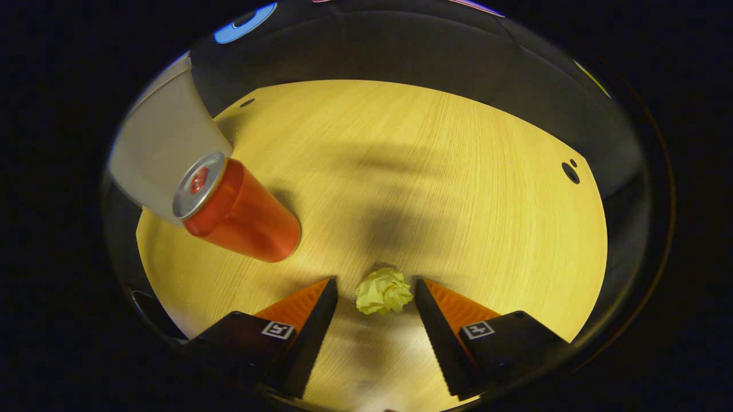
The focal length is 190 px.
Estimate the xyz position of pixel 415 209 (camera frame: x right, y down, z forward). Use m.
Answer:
(0.048, -0.002, 0.179)

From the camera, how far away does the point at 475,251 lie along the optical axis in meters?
0.152

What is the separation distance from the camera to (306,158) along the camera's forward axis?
22.5cm

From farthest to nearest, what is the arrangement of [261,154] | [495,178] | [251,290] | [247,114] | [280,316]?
[247,114]
[261,154]
[495,178]
[251,290]
[280,316]

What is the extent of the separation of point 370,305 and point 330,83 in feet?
1.738

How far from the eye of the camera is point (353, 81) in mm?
358

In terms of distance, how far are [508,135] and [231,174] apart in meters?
0.392

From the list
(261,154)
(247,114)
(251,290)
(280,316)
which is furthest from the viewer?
(247,114)

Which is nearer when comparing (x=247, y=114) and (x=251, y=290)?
(x=251, y=290)

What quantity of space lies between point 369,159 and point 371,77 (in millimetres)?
342

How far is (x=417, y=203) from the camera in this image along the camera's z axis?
18.2 cm

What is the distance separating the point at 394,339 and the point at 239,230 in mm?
156

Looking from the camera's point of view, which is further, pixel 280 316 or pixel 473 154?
pixel 473 154

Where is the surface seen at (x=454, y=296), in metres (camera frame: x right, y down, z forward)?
(0.062, 0.069, 0.107)

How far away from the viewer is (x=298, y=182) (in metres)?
0.206

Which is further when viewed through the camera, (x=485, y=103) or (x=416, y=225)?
(x=485, y=103)

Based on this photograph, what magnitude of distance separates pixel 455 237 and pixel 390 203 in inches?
2.99

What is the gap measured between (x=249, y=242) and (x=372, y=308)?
0.105 meters

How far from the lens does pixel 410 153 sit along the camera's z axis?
0.709 feet

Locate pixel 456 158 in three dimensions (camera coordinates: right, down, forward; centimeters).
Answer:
(11.4, -7.6, 20.8)

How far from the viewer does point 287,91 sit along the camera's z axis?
380 millimetres

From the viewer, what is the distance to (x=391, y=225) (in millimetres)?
172

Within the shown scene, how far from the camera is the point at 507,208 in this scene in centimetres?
17.0
